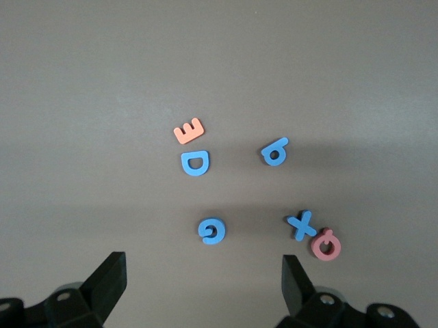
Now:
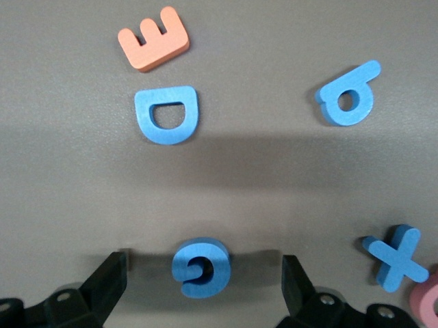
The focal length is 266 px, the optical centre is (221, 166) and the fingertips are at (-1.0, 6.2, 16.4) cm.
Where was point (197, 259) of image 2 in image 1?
[209, 226]
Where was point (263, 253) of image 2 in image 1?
[240, 224]
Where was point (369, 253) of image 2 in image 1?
[288, 223]
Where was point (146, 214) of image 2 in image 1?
[185, 206]
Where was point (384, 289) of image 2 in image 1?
[296, 240]
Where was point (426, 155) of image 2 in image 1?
[312, 176]
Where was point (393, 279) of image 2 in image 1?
[300, 235]
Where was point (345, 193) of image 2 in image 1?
[277, 196]
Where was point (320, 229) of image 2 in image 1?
[266, 213]
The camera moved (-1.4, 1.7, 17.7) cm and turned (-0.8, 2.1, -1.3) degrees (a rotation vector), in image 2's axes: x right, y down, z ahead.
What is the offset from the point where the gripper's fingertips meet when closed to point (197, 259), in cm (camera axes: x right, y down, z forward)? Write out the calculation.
Same point in image 1: (209, 226)
Lens distortion: small
Corrected for the turn = (209, 226) rotated by (0.8, -2.1, 1.3) degrees = (198, 222)
Disparity in y = 222 - 259 = -37 px
Pixels from centre = 222 - 166 = 56 px
Depth = (focal length * move down - pixels from centre * move ahead) / disparity = (266 * 1.7 - 56 * 17.7) / (-37) = (452.2 - 991.2) / (-37) = -539 / (-37) = 14.6 cm
Right of the camera = (x - centre x) * depth / focal length = (197 - 221) * 14.6 / 266 = -1.3 cm
Down from the camera = (y - centre y) * depth / focal length = (259 - 166) * 14.6 / 266 = 5.1 cm
From the fingertips = (right, down, depth) - fingertips = (-1.3, 5.1, 14.6) - (-1.0, 6.2, 16.4) = (-0.3, -1.1, -1.8) cm
Between the fingers? maybe
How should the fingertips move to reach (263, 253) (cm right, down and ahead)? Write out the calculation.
Same point in image 1: (240, 224)
Lens distortion: small
Corrected for the turn = (240, 224) rotated by (0.8, -2.1, 1.3) degrees = (229, 220)
Disparity in x = 229 - 263 = -34 px
Pixels from centre = 229 - 221 = 8 px
Depth = (focal length * move right - pixels from centre * move ahead) / disparity = (266 * (-1.4) - 8 * 17.7) / (-34) = (-372.4 - 141.6) / (-34) = -514 / (-34) = 15.1 cm
Right of the camera = (x - centre x) * depth / focal length = (263 - 221) * 15.1 / 266 = 2.4 cm
Down from the camera = (y - centre y) * depth / focal length = (253 - 166) * 15.1 / 266 = 4.9 cm
From the fingertips = (right, down, depth) - fingertips = (2.4, 4.9, 15.1) - (-1.0, 6.2, 16.4) = (3.4, -1.3, -1.3) cm
Between the fingers? maybe
